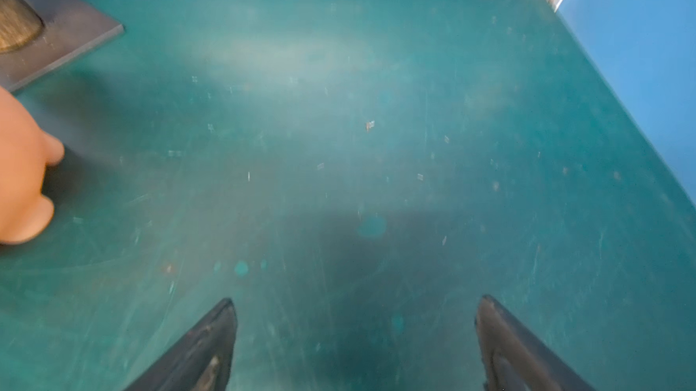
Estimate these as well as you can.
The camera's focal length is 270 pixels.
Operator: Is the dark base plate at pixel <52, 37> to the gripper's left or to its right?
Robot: Left
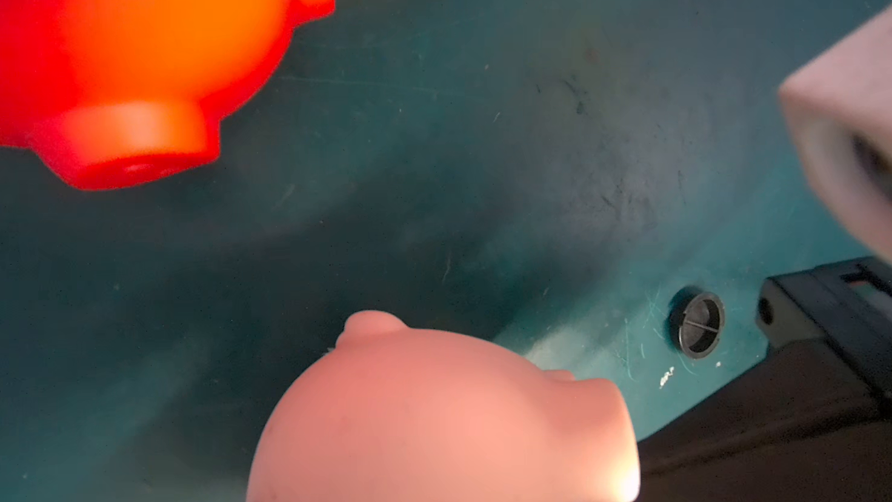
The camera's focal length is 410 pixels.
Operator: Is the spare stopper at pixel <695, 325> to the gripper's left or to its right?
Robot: Right
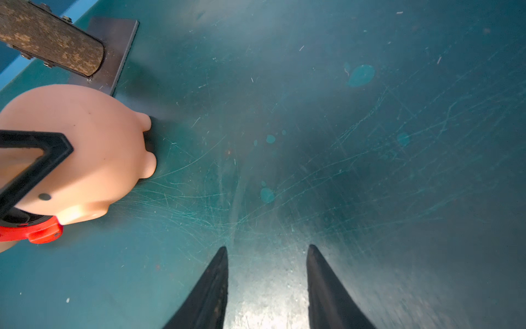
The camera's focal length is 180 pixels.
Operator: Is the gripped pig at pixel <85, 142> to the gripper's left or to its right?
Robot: Left
